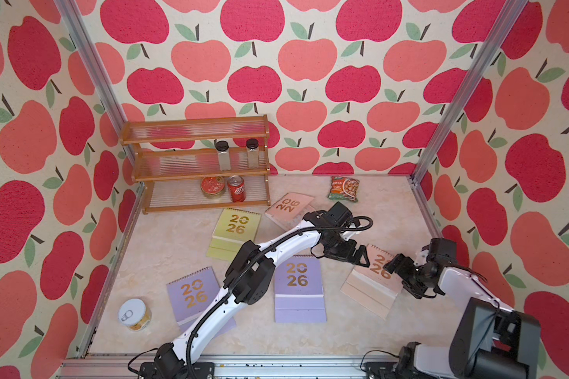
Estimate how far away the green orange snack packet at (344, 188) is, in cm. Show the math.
Edges: (329, 186), (358, 190)
True size ≈ 11.4 cm
Size in the image = √((358 − 329)² + (190 − 186)²) = 29 px
Focal length ≈ 280 px
Depth = focal length × true size / size in the image = 280 × 11.4 / 29 = 110.1 cm
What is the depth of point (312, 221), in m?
0.763
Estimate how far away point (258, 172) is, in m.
1.033
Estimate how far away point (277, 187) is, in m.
1.194
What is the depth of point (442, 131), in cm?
106.6
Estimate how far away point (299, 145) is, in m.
1.163
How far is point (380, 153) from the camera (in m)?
1.179
